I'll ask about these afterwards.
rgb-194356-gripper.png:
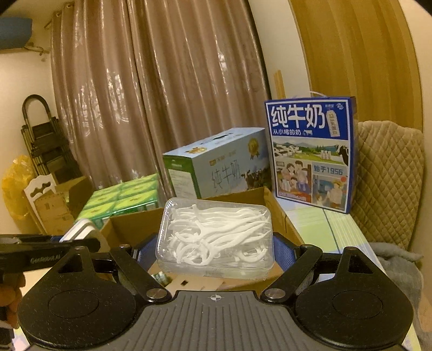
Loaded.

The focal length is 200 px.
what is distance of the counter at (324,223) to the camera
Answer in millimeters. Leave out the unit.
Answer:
427
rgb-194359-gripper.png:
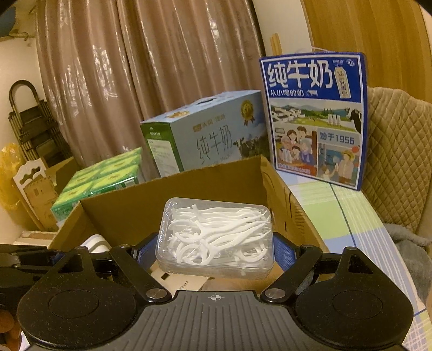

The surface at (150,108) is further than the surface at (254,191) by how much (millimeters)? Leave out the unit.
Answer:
906
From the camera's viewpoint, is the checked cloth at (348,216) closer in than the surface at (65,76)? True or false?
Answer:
True.
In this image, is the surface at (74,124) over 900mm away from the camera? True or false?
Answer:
True.
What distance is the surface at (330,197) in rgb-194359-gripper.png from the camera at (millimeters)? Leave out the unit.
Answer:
368
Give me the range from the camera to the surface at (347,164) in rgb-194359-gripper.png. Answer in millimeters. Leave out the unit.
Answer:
352
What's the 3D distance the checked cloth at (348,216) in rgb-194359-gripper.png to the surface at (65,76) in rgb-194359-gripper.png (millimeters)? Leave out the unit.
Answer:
2000
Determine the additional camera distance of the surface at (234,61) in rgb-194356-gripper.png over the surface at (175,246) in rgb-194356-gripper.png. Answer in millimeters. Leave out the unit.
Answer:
1049
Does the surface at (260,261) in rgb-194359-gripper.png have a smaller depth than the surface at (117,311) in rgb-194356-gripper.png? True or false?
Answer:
False.
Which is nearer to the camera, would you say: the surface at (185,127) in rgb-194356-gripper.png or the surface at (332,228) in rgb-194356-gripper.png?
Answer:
surface at (332,228) in rgb-194356-gripper.png
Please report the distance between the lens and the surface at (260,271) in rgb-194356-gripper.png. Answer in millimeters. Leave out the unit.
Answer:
108
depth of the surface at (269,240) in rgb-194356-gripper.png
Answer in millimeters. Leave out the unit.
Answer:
119
